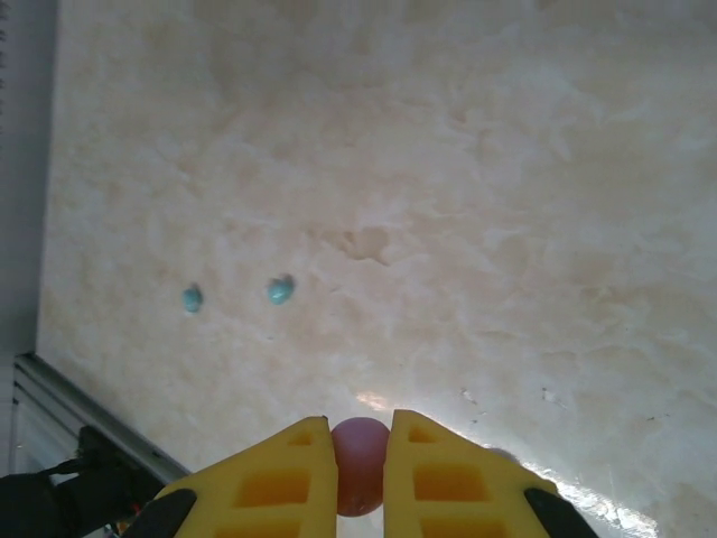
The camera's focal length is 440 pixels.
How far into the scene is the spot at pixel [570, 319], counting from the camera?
25.8 cm
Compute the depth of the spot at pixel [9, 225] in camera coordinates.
62.7 cm
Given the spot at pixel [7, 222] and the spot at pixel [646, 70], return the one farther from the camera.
the spot at pixel [7, 222]
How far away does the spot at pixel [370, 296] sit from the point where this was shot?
33.1 cm
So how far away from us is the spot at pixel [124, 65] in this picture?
48.8 cm
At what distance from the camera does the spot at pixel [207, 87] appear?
41.7 cm
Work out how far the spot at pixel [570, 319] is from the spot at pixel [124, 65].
51.9 cm
